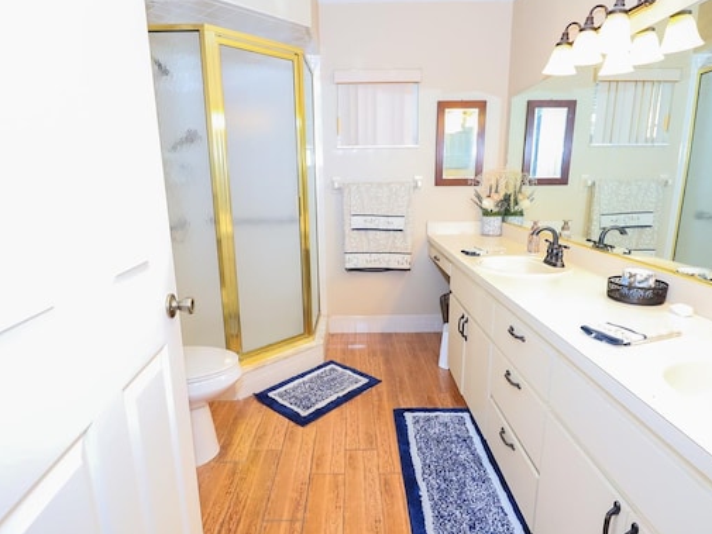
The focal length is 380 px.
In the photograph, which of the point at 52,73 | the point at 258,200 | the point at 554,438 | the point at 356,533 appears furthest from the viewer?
the point at 258,200

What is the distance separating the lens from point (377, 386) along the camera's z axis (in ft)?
7.70

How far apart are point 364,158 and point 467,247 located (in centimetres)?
103

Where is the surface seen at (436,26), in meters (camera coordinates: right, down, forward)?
(0.56, -1.69, 2.65)

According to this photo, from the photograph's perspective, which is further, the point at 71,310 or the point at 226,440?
the point at 226,440

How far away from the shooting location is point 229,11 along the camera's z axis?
1.85 metres

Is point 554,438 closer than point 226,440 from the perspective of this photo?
Yes

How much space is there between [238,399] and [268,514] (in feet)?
2.75

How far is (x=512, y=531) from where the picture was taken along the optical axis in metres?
1.37

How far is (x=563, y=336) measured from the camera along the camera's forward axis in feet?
3.37

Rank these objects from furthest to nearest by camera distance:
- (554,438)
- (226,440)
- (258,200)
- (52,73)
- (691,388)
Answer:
(258,200) > (226,440) > (554,438) > (691,388) > (52,73)

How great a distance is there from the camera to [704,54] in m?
1.20

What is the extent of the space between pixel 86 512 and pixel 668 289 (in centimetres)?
170

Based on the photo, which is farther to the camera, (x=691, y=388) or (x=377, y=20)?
(x=377, y=20)

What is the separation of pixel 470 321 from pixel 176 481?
1381 mm

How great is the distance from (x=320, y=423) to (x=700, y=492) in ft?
5.30

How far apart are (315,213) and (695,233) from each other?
216cm

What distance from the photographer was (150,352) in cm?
87

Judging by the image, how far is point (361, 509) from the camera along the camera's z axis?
148 centimetres

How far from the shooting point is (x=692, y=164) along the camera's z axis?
124cm

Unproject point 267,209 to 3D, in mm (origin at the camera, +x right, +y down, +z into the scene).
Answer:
(-547, -358, 2365)

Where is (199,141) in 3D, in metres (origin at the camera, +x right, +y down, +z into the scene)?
(-0.84, -0.68, 2.06)

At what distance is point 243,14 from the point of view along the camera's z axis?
1.88 metres
